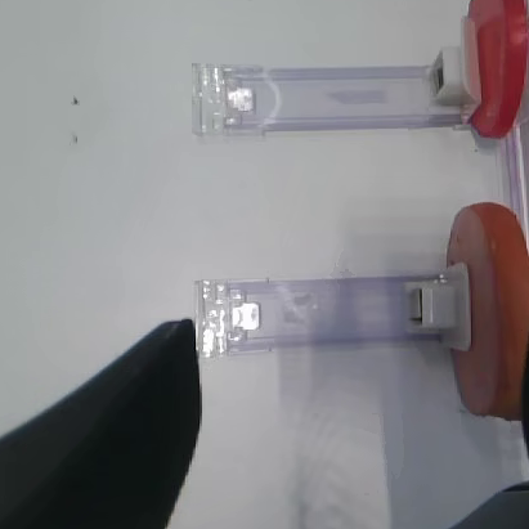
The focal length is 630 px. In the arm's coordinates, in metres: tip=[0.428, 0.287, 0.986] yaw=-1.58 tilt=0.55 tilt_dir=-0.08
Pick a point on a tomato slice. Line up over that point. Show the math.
Tomato slice: pixel (502, 44)
Spot straight below the gripper: (339, 325)
Offset right in the image: about 0.071 m
Offset up in the image: about 0.124 m
Image right, in the arm's axes = (cos(yaw), sin(yaw)) = (cos(-1.58), sin(-1.58)) = (-0.009, -1.000)
Image up, in the arm's axes = (-sin(yaw), cos(yaw)) = (1.000, -0.009)
Move = offset right * image right + offset up * image up = 0.071 * (-0.009, -1.000) + 0.124 * (1.000, -0.009) = (0.123, -0.072) m
Target = tip + move = (0.428, 0.287) + (0.123, -0.072) = (0.551, 0.215) m
Length of the move = sqrt(0.123^2 + (-0.072)^2) = 0.143 m
Already lined up (within 0.02 m)? 0.143 >= 0.02, so no
